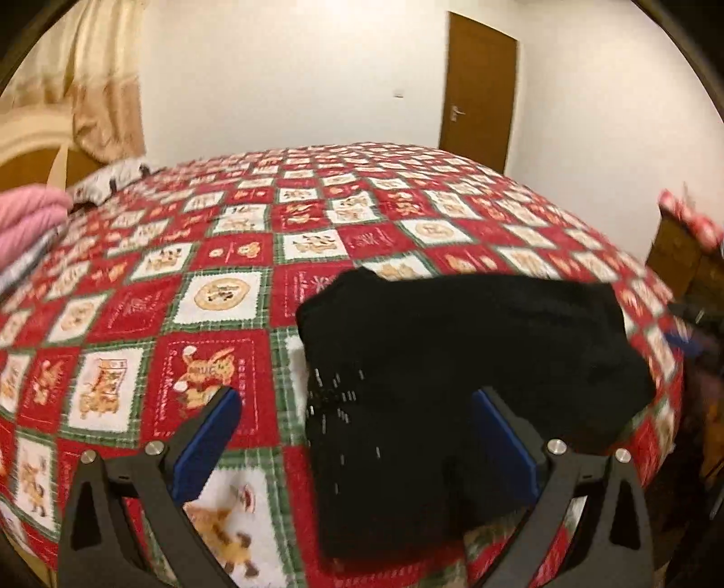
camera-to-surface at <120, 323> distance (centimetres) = 19
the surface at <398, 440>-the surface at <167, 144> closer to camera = surface at <398, 440>
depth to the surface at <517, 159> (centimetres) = 228
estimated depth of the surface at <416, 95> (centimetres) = 187
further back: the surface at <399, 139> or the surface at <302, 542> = surface at <399, 139>
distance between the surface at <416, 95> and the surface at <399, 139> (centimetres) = 47
